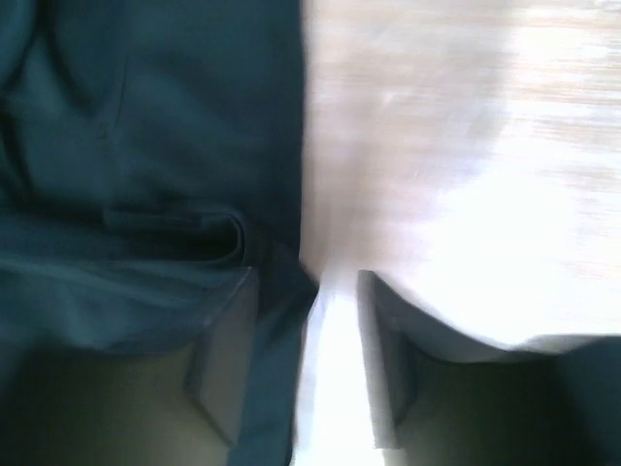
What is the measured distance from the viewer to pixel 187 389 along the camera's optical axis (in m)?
0.07

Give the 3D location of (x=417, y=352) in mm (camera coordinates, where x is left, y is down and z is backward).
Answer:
(-19, 21, -68)

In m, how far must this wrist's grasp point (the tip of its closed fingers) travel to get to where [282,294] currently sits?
0.04

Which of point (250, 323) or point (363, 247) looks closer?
point (250, 323)

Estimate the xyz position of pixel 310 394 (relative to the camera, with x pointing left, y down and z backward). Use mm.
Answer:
(1, 89, -209)

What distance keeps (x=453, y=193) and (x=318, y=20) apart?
3.89 inches

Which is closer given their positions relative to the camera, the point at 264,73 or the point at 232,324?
the point at 232,324

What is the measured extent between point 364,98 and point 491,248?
91mm

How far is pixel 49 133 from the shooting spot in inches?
7.56

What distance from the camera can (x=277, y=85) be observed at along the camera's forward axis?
0.17 metres

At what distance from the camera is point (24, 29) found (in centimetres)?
18.3

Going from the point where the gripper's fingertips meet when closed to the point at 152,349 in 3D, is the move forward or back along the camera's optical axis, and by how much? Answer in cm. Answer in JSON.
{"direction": "back", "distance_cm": 8.1}

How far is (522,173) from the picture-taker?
168 mm

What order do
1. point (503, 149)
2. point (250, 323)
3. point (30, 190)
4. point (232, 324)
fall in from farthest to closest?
1. point (30, 190)
2. point (503, 149)
3. point (250, 323)
4. point (232, 324)

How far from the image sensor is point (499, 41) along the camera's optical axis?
159 mm

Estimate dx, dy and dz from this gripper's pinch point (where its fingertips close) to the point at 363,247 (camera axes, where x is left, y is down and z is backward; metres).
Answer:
(-0.028, -0.011, -0.037)

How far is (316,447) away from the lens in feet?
0.71

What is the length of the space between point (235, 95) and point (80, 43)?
0.09m

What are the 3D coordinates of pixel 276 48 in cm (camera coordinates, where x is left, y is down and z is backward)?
(1.6, -8.2, -16.8)

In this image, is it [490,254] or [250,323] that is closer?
[250,323]

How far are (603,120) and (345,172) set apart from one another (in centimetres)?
11.1

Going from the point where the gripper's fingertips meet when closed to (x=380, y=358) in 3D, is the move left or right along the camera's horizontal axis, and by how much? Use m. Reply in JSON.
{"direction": "right", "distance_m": 0.021}

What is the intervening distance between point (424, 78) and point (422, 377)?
0.467 feet

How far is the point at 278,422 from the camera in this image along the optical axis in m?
0.20

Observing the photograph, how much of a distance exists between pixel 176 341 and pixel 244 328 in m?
0.05

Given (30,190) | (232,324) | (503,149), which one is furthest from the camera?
(30,190)

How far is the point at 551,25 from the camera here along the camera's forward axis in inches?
6.10
